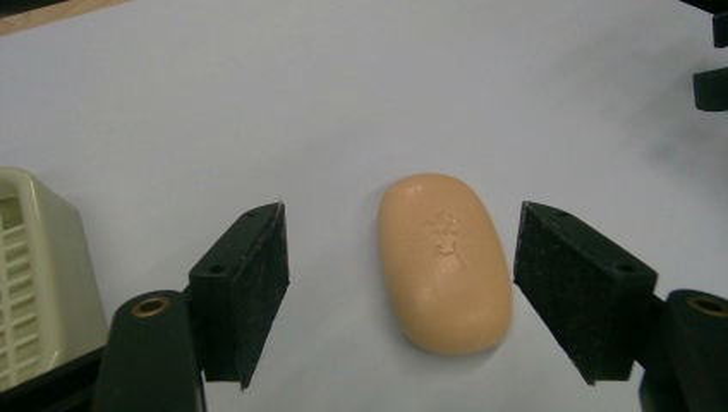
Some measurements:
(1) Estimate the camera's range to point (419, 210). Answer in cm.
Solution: About 18.0cm from the camera.
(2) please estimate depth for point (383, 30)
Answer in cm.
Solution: About 30.5cm.
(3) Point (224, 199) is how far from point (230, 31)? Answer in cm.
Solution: Around 16.5cm.
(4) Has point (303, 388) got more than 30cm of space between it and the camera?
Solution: No.
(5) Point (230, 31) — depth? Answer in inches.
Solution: 11.7in from the camera.
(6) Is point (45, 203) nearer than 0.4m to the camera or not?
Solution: Yes.
